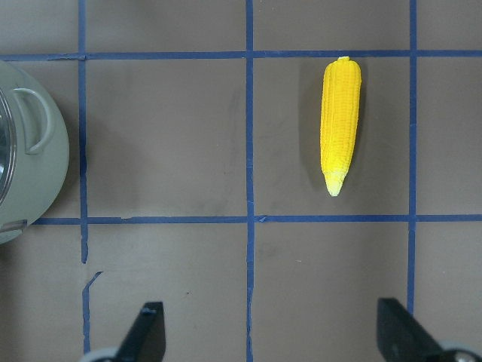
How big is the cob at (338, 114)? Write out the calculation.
True size: about 18.7 cm
Edges: (332, 195), (344, 56)
Size in the image = sqrt((344 - 332)^2 + (195 - 56)^2) = 140 px
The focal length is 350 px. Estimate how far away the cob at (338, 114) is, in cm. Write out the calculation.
Distance = focal length * true size / size in the image = 350 * 18.7 / 140 = 46.8 cm
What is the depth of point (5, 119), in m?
0.371
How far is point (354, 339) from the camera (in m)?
0.523
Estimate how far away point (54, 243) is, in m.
0.517
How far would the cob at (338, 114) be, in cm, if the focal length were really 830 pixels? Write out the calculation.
Distance = focal length * true size / size in the image = 830 * 18.7 / 140 = 110.9 cm
